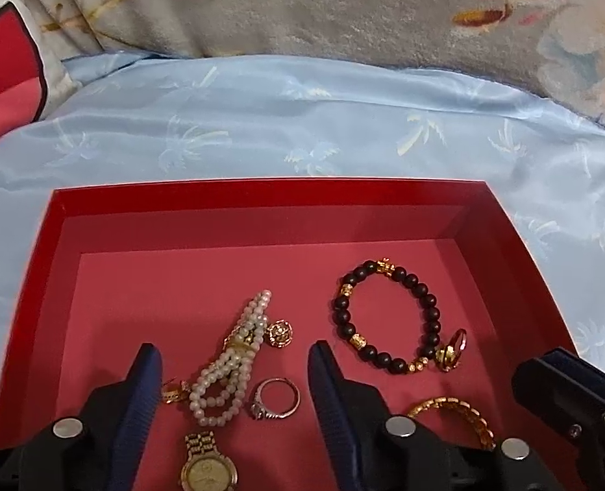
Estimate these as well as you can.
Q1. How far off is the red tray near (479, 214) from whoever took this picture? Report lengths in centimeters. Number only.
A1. 22.8

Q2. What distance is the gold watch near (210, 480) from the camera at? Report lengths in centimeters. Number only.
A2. 13.5

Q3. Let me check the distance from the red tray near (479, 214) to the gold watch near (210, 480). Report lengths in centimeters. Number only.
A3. 20.3

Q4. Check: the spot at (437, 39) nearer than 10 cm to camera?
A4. No

